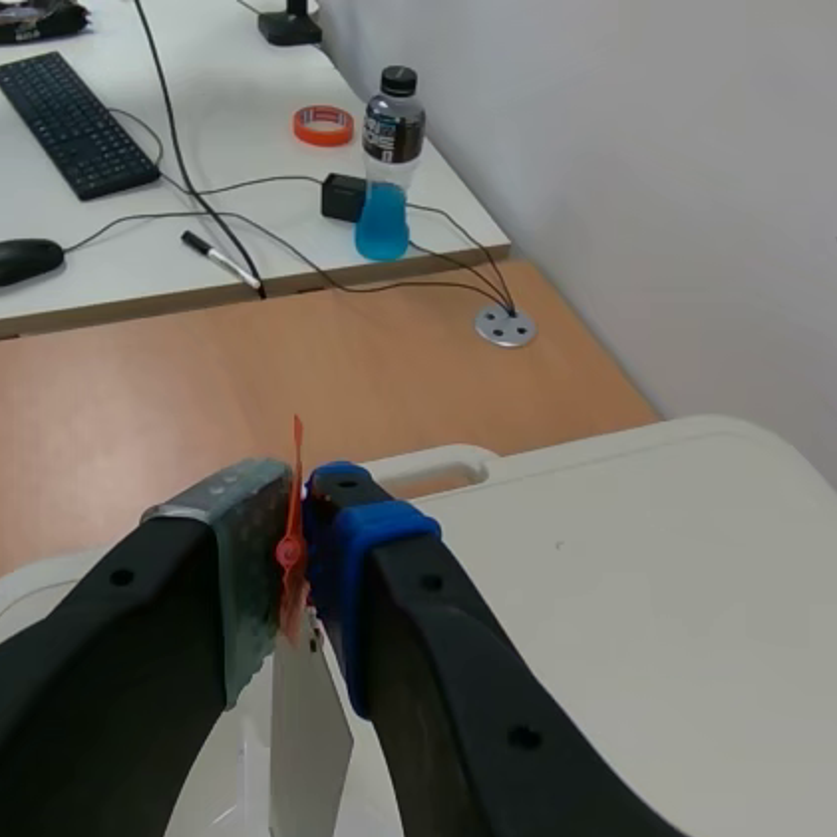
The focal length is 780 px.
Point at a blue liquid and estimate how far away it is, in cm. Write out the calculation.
Pixel: (384, 223)
Edge pixels: (382, 183), (382, 259)
Apparent span = 259 − 183 = 76 px
Physical span ≈ 9.0 cm
Distance from the camera = focal length × physical span ÷ apparent span = 780 × 9.0 ÷ 76 = 92.4 cm
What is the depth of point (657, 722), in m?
0.405
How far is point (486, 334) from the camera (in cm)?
91.5
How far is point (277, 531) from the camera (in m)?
0.122
